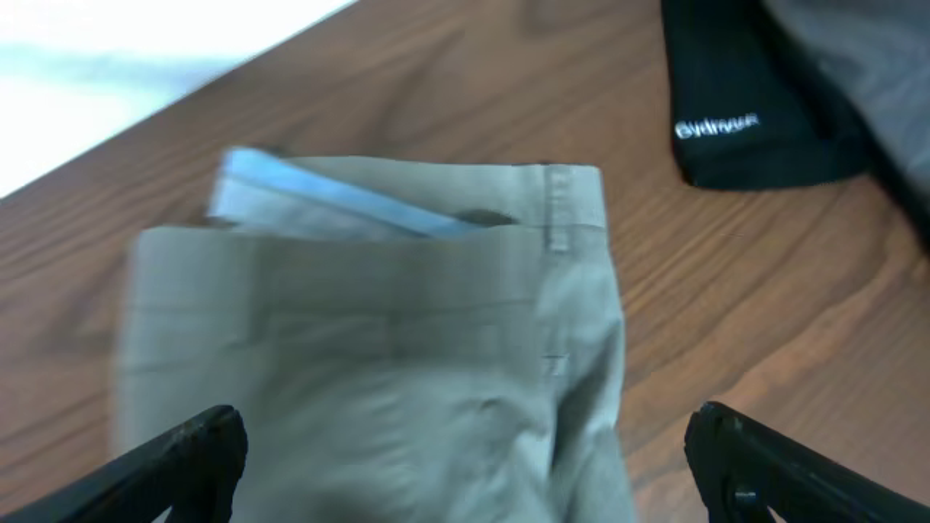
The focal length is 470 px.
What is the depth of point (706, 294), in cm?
25.1
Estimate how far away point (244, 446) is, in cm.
9.7
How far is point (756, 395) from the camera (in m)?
0.234
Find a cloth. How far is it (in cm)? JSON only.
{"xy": [411, 358], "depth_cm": 21.3}
